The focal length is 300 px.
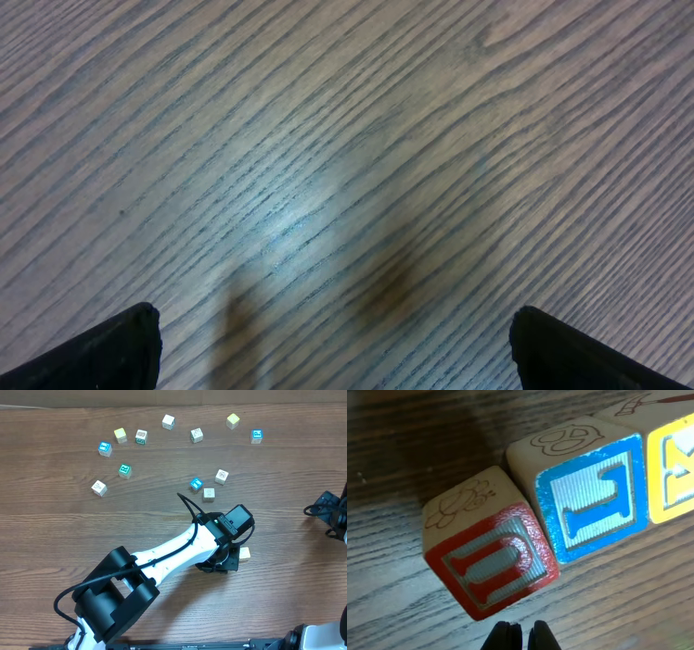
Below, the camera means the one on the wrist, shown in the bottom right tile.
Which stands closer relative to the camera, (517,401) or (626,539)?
(517,401)

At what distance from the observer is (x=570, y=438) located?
0.084 metres

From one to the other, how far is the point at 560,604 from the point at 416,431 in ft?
0.311

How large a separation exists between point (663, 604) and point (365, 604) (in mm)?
144

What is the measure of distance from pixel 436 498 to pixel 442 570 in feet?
0.097

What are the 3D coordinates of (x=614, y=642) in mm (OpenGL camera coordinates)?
(51, -68, -161)

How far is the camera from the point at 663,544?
0.451 feet

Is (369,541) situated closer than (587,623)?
Yes

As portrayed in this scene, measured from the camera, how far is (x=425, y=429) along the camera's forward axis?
0.289 feet

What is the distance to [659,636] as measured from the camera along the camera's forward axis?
17.0 cm

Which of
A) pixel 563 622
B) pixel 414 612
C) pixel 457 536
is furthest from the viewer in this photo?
pixel 563 622

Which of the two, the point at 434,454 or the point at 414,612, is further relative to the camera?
the point at 414,612

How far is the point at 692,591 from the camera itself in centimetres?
15.9

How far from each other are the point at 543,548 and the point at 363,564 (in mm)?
65

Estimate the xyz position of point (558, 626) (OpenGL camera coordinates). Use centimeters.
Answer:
(1.8, -5.1, -14.2)

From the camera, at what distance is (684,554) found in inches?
5.68

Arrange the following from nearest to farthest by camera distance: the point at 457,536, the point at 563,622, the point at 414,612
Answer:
the point at 457,536, the point at 414,612, the point at 563,622

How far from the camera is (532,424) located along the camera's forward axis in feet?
0.315

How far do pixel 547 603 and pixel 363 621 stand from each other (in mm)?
76

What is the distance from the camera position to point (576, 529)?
81 mm

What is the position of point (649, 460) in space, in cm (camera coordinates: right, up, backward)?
(3.3, 1.5, -7.8)

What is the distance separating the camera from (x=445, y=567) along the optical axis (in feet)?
0.247

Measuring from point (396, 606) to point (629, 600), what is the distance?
0.109m
